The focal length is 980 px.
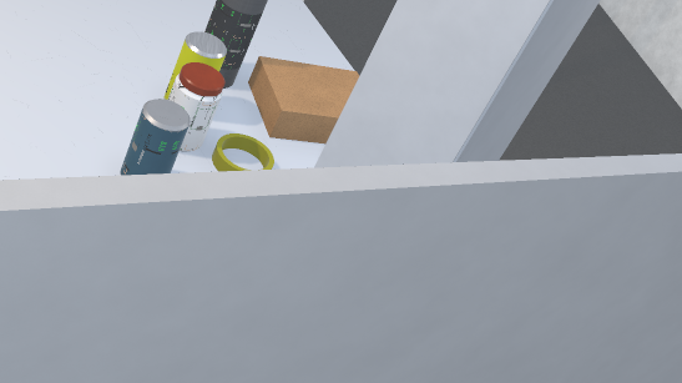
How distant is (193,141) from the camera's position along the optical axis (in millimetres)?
1448

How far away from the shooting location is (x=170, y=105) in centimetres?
132.4

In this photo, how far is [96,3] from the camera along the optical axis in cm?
167.1

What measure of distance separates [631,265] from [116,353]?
0.459 meters

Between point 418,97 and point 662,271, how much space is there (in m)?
0.501

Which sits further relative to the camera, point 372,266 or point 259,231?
point 372,266

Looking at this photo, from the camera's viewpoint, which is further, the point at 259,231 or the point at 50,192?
the point at 259,231

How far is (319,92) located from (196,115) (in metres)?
0.280

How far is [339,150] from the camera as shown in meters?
1.395

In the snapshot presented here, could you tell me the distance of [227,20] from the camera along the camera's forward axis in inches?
60.78

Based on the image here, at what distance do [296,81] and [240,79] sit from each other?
0.110 meters

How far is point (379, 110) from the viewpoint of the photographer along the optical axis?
52.53 inches

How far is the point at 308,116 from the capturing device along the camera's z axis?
1570mm

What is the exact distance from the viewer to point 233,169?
4.735 ft

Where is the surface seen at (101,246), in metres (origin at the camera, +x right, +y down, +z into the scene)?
(-0.119, 0.027, 0.490)

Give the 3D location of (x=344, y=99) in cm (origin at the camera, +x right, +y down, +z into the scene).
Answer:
(0.6, -15.6, 164.2)

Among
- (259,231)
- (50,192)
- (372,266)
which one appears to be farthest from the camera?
(372,266)
